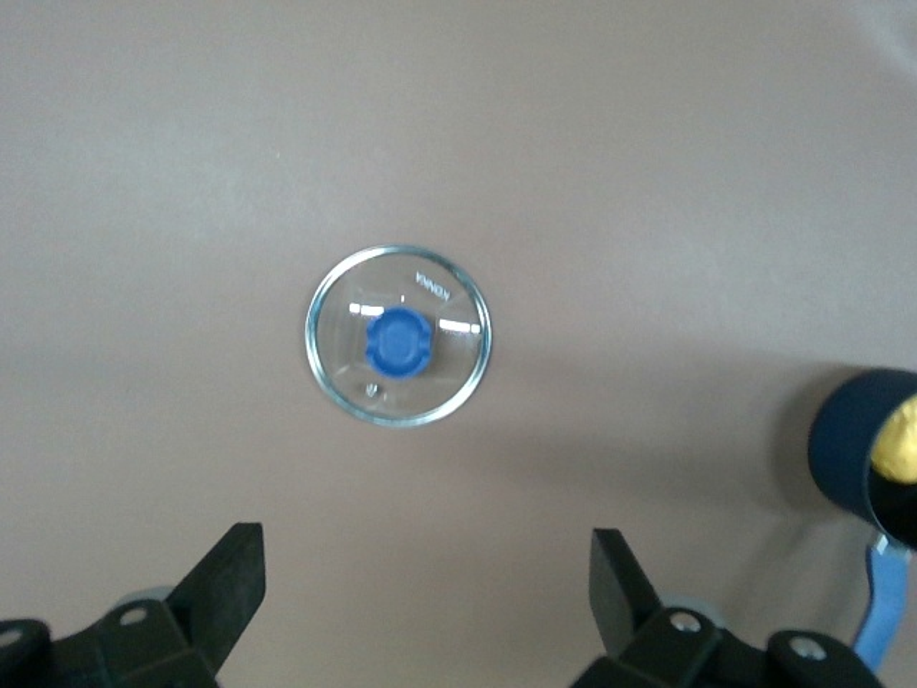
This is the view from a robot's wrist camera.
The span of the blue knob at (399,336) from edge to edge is 5.3 cm.
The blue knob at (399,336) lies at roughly 46.9 cm from the camera.
